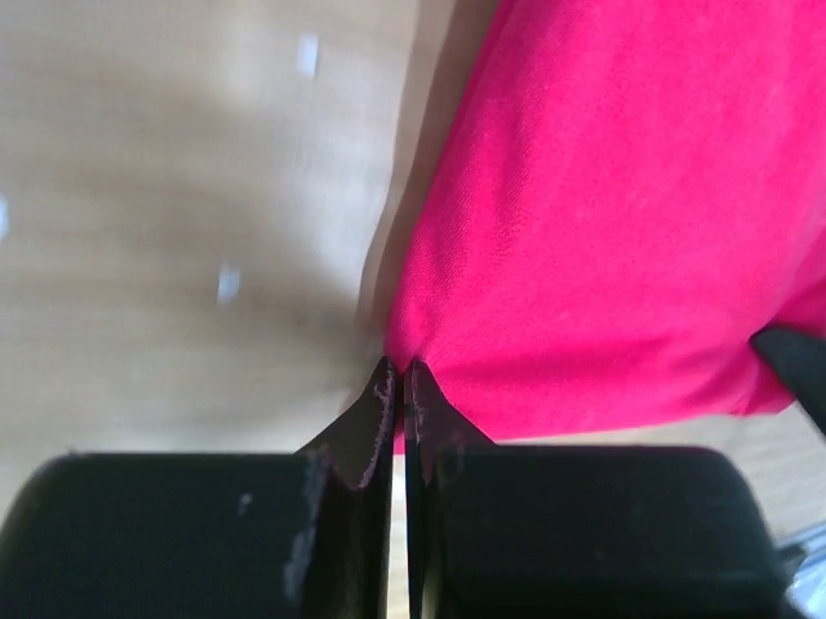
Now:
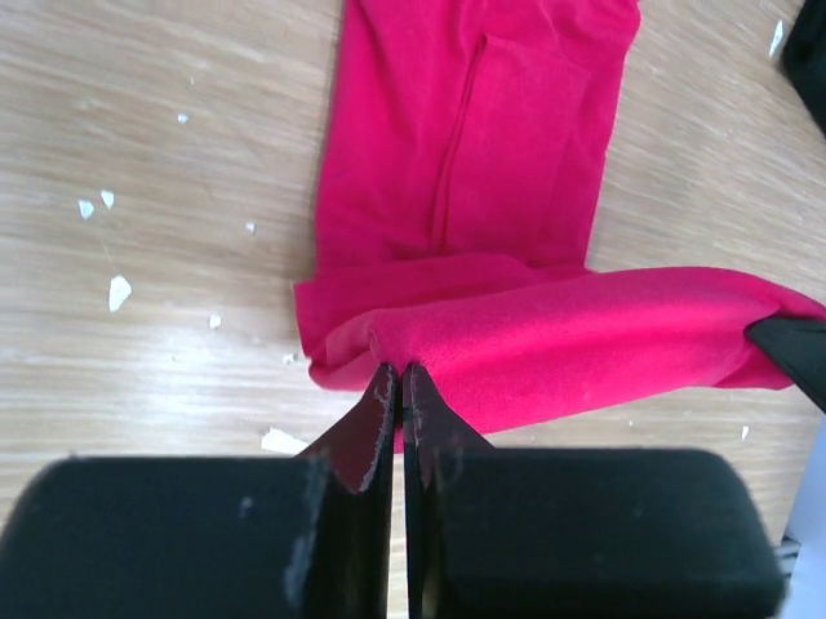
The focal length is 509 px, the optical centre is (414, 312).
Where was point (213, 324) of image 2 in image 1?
[223, 294]
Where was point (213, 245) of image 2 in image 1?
[216, 105]
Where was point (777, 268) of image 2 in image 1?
out of view
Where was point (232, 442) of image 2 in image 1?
hidden
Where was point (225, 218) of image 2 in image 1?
[243, 32]
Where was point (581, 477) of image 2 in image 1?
on the gripper
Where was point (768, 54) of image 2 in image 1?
out of view
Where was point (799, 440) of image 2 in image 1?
out of view
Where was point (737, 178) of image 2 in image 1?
out of view
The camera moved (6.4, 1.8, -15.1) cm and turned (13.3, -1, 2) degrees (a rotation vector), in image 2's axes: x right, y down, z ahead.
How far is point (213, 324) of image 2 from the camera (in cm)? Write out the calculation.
Same point in image 1: (223, 294)
Lens distortion: small
Without the rotation = (223, 294) rotated by (-13.3, 1, -2) degrees = (231, 420)
Disparity in y = 420 - 324 = 96 px
Pixels from centre = 420 - 312 = 108 px
Depth = (focal length · move down - pixels from centre · move ahead) / disparity = (509 · 1.8 - 108 · (-15.1)) / 96 = (916.2 - (-1630.8)) / 96 = 2547 / 96 = 26.5 cm
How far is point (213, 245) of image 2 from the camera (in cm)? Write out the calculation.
Same point in image 1: (216, 105)
Lens distortion: small
Without the rotation = (216, 105) rotated by (-13.3, 1, -2) degrees = (233, 240)
Disparity in x = 233 - 213 = 20 px
Pixels from centre = 233 - 414 = -181 px
Depth = (focal length · move right - pixels from centre · move ahead) / disparity = (509 · 6.4 - (-181) · (-15.1)) / 20 = (3257.6 - 2733.1) / 20 = 524.5 / 20 = 26.2 cm
